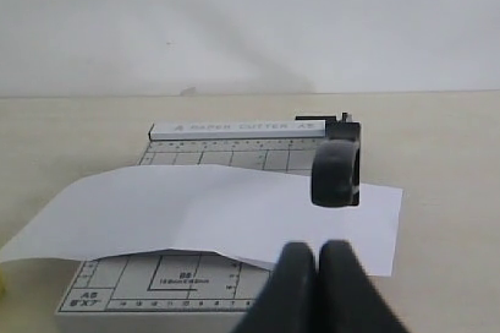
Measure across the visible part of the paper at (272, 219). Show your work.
Physical size ≈ 27.9 cm
Edge pixels: (42, 211), (398, 224)
Size in pixels = √((398 − 42)² + (224 − 211)²) = 356 px
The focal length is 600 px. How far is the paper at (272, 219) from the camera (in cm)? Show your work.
Depth = focal length × physical size ÷ size in pixels = 600 × 27.9 ÷ 356 = 47.0 cm
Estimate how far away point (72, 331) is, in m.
0.399
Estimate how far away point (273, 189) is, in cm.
48.9
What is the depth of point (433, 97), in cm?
68.9
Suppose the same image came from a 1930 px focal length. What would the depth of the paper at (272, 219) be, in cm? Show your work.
Depth = focal length × physical size ÷ size in pixels = 1930 × 27.9 ÷ 356 = 151.3 cm
